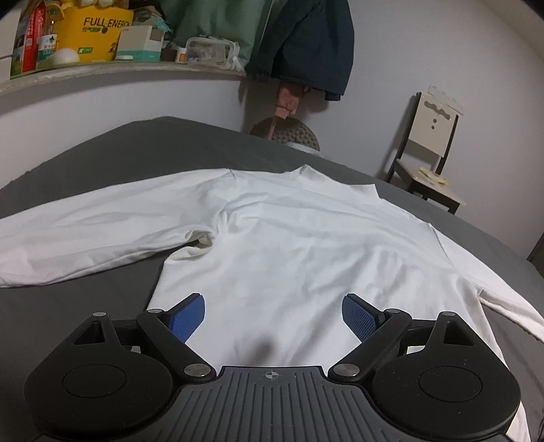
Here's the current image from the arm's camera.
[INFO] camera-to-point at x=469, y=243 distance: 19.4 inches.
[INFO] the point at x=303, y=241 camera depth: 11.8 inches.
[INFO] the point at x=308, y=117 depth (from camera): 60.7 inches.
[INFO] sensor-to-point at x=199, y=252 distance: 9.6 inches.
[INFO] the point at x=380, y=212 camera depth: 17.3 inches.
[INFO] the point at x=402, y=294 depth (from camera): 10.5 inches.
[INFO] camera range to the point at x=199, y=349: 6.8 inches.
